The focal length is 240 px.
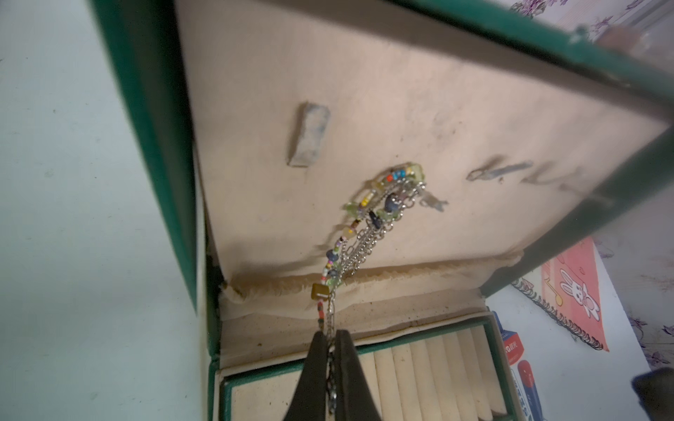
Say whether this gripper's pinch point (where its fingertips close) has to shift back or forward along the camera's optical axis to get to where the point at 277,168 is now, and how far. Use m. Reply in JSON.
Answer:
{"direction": "back", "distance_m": 0.022}

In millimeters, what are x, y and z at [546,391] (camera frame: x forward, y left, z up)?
(282, -256, -206)

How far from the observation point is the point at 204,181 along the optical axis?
6.7cm

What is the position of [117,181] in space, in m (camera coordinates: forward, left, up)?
(0.192, 0.175, 0.020)

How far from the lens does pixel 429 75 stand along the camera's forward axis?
0.214ft

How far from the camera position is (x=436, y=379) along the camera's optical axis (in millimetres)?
178

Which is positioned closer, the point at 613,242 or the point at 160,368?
the point at 160,368

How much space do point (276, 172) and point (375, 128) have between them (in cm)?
3.3

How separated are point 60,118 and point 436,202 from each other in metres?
0.29

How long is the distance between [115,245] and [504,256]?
0.30m

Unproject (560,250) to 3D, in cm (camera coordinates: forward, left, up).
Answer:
(16.3, -15.7, -2.8)

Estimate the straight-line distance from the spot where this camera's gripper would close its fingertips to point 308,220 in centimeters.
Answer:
4.7

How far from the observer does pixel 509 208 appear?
0.13m

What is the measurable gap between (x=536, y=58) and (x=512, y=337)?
1.020ft

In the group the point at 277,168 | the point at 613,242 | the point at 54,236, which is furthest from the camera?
the point at 613,242

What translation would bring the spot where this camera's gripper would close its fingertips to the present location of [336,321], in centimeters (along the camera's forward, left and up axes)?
(7.1, -0.3, -2.5)

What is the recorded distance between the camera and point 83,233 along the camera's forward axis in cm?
17.3

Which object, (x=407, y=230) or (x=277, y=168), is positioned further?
(x=407, y=230)

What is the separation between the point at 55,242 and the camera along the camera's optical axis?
0.545ft

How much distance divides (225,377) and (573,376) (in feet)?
1.40

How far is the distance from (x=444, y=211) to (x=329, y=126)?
81mm

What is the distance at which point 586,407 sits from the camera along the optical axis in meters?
0.30

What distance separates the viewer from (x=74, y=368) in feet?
0.49

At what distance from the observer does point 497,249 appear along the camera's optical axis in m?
0.17

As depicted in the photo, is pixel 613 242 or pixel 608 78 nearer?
pixel 608 78

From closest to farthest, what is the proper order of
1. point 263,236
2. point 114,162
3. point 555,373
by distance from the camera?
point 263,236, point 114,162, point 555,373

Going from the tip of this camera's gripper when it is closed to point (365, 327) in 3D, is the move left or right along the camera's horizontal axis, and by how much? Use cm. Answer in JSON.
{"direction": "right", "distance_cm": 2.4}
